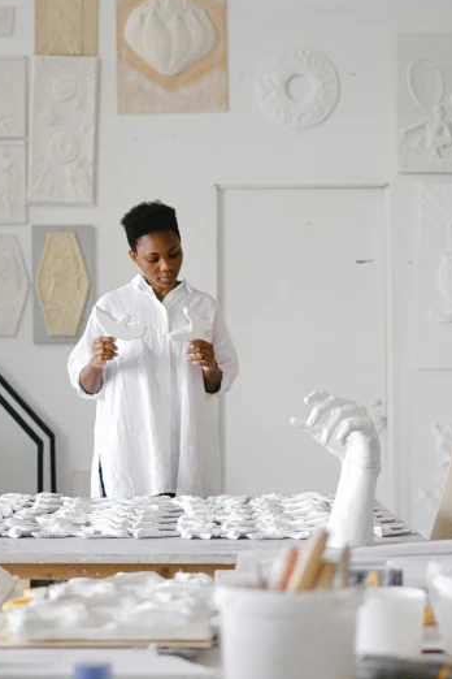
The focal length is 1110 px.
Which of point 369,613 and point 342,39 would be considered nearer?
point 369,613

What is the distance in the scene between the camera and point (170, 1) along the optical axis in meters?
6.13

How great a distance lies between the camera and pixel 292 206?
6.16m

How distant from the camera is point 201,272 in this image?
6.12 metres

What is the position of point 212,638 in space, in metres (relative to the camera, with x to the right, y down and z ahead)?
(-0.02, 0.41, 1.53)

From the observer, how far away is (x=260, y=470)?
6115 millimetres

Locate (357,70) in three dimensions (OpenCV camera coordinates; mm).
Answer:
(733, -1492, 6167)

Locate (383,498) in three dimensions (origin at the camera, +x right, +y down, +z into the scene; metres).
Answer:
(0.87, 0.87, 6.11)

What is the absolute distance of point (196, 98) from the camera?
6.14m

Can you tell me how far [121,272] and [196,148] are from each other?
803 millimetres

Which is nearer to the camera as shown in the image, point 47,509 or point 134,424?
point 47,509

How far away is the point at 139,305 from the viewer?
13.0ft

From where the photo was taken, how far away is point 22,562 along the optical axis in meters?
2.45

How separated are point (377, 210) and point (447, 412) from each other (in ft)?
3.88

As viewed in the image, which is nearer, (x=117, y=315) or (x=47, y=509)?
(x=47, y=509)

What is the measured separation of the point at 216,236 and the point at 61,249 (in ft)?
2.83

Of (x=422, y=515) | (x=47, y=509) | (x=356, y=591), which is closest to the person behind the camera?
(x=356, y=591)

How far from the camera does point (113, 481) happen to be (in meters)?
3.79

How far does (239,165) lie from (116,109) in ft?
2.49

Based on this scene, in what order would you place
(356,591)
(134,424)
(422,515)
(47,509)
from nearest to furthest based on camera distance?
(356,591) < (47,509) < (134,424) < (422,515)

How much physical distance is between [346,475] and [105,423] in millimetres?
1663

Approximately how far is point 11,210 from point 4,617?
4718 mm

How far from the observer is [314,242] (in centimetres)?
616
